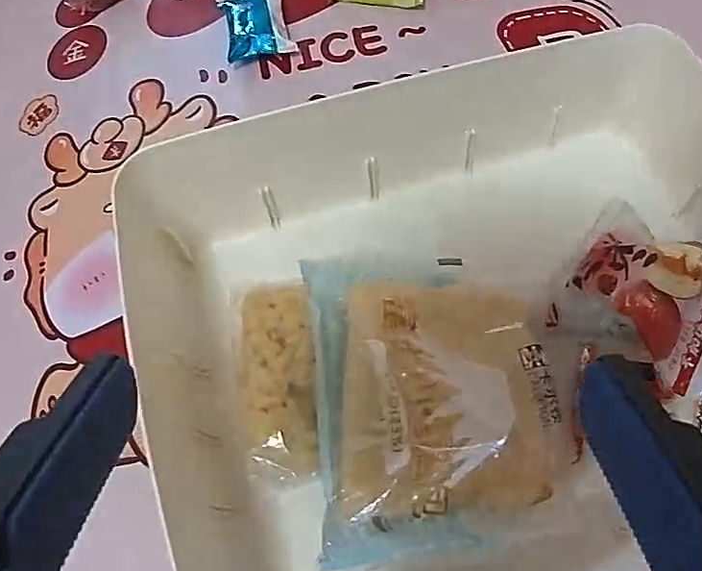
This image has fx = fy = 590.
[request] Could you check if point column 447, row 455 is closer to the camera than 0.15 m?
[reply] Nope
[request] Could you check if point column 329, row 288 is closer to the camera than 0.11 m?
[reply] Nope
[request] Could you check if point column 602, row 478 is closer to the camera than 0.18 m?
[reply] Nope
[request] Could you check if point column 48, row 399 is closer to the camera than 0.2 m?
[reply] Nope
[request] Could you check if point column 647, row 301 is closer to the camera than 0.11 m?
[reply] Nope
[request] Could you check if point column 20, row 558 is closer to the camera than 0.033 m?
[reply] Nope
